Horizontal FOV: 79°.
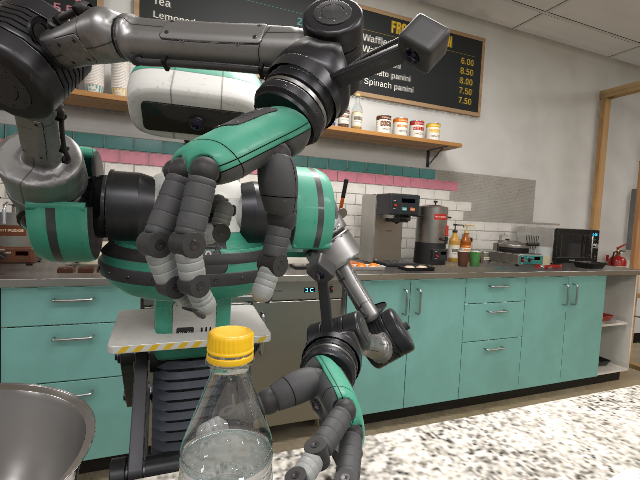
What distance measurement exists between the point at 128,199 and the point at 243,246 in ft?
0.675

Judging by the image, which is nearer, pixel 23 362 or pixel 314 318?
pixel 23 362

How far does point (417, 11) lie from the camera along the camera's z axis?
2.894 m

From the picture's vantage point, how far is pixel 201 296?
9.14 inches

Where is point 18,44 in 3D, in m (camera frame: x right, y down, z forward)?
(-0.281, -0.182, 0.362)

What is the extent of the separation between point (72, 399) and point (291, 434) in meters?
1.997

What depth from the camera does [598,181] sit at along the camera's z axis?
3681 millimetres

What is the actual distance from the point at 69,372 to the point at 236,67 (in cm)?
175.0

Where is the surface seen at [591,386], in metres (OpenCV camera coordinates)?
(2.066, 1.115, 2.952)

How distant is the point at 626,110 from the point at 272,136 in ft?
15.974

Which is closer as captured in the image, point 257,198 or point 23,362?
point 257,198

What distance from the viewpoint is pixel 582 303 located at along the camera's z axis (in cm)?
276.4

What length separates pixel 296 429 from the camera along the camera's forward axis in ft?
7.129

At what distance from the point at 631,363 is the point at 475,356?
2.026 metres

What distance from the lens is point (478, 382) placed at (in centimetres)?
245.7

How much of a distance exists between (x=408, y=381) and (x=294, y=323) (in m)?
0.794

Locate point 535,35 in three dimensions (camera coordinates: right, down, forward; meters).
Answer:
(1.852, -1.758, 3.335)

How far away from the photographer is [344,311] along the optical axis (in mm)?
2094

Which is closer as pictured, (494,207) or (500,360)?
(500,360)

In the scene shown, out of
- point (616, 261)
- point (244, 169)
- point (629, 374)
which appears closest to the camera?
point (244, 169)

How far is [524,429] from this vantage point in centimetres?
56.8

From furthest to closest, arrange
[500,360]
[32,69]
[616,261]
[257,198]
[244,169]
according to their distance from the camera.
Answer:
1. [616,261]
2. [500,360]
3. [257,198]
4. [32,69]
5. [244,169]

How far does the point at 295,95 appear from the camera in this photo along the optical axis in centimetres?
27.9
